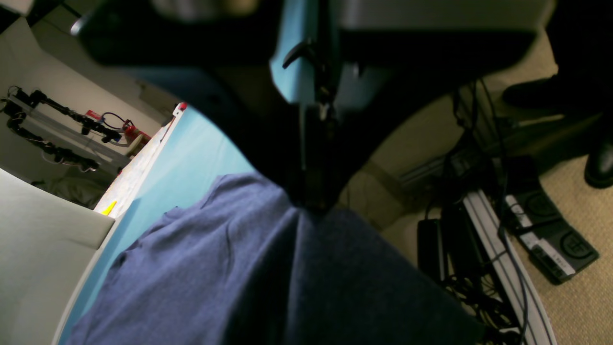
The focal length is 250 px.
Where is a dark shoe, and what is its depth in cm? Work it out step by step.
Position in the image: (561, 94)
Endpoints: (551, 109), (554, 74)
Span in the image = sqrt((554 - 551)**2 + (109 - 74)**2) = 35 px
True span ~ 10.1 cm
Depth = focal length * true span / span in the image = 250 * 10.1 / 35 = 72.1 cm
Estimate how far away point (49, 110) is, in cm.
162.1
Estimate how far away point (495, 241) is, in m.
0.663
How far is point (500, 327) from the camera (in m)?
0.569
